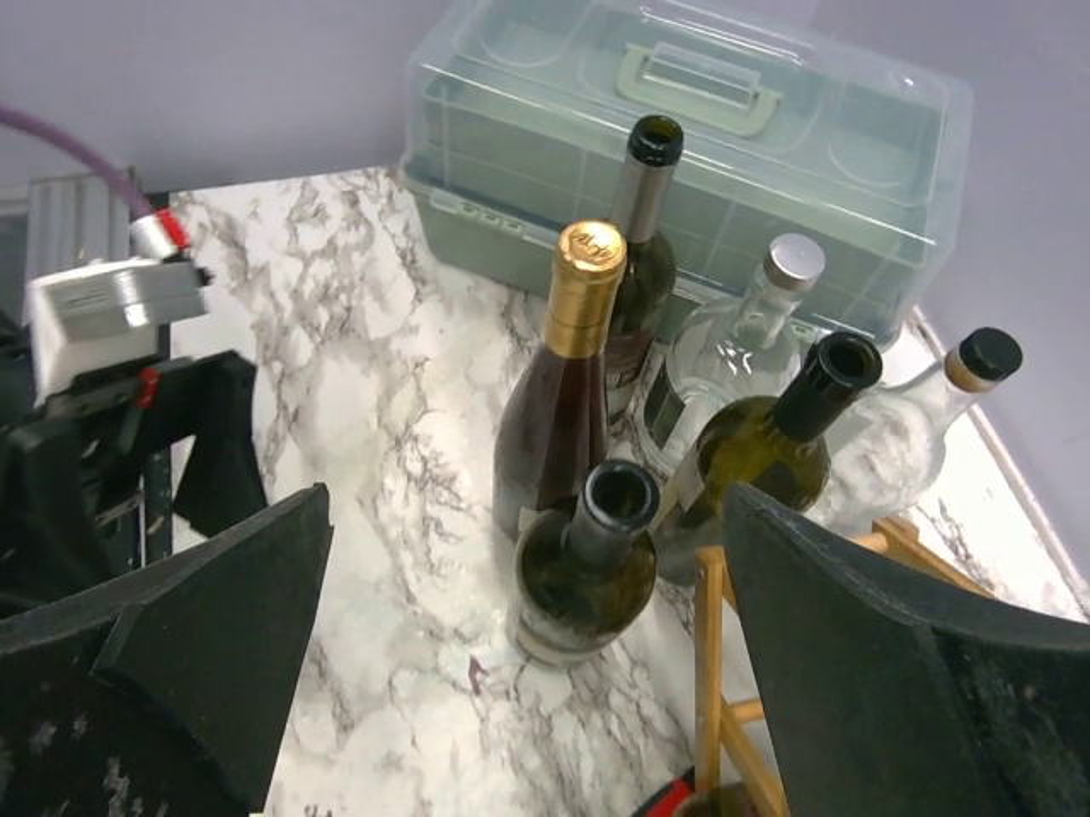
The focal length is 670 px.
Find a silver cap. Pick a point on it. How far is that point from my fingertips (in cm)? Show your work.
Where the fingertips would meet: at (524, 501), depth: about 14.9 cm
Silver cap: at (792, 262), depth: about 37.6 cm
Forward = object depth - fingertip depth = 37.6 - 14.9 = 22.7 cm
Right of the fingertips: about 14.3 cm
Down from the fingertips: about -10.4 cm
Total distance = sqrt(forward^2 + right^2 + down^2) = sqrt(22.7^2 + 14.3^2 + (-10.4)^2) = 28.8 cm
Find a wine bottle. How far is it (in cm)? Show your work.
Position in the image: (762, 441)
Opposite edges: (729, 406), (801, 509)
Size in the image = sqrt((801 - 729)^2 + (509 - 406)^2) = 126 px
Physical size: about 6.8 cm
Distance from the camera = focal length * physical size / size in the image = 670 * 6.8 / 126 = 36.2 cm
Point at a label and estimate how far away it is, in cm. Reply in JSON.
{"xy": [625, 349], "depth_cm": 46.3}
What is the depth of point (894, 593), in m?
0.08
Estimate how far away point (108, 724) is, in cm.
7.5
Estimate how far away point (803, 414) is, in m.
0.31
